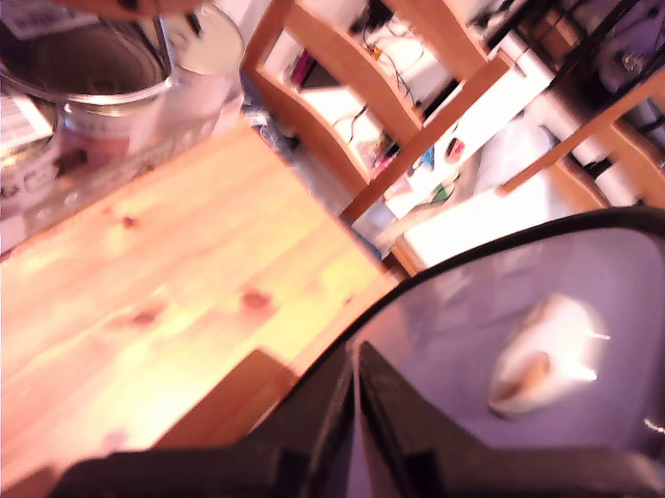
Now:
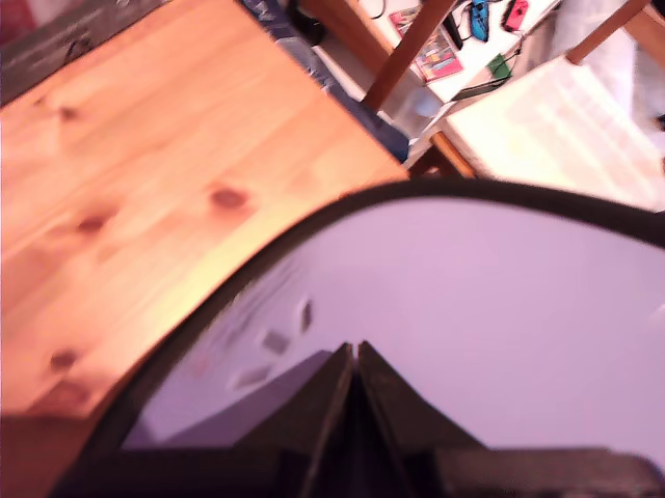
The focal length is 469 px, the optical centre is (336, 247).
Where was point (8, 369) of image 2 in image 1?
[68, 445]
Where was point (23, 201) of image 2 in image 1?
[89, 294]
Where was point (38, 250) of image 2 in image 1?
[100, 338]
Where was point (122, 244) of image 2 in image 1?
[169, 335]
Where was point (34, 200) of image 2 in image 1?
[99, 294]
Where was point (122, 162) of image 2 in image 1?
[172, 265]
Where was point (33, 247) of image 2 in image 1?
[96, 335]
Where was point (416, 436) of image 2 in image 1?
on the gripper
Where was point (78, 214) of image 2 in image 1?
[134, 307]
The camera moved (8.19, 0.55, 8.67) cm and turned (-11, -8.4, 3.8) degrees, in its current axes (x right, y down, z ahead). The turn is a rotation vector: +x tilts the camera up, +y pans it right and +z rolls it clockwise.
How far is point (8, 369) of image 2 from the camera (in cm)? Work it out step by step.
Match in image 1: (68, 445)
Lens distortion: small
Without the rotation = (68, 445) rotated by (11, 8.4, -3.8) degrees = (174, 349)
Shift in x = 174 - 8 = 166 px
Pixels from centre = 174 - 336 = -162 px
Depth = (focal length * move right - pixels from centre * move ahead) / shift = (469 * 8.19 - (-162) * 8.67) / 166 = (3841.11 - (-1404.54)) / 166 = 5245.65 / 166 = 31.6 cm
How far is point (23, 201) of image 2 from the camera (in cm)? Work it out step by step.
Match in image 1: (89, 294)
Lens distortion: small
Without the rotation = (89, 294) rotated by (11, 8.4, -3.8) degrees = (172, 217)
Shift in x = 172 - 23 = 149 px
Pixels from centre = 172 - 336 = -164 px
Depth = (focal length * move right - pixels from centre * move ahead) / shift = (469 * 8.19 - (-164) * 8.67) / 149 = (3841.11 - (-1421.88)) / 149 = 5262.99 / 149 = 35.3 cm
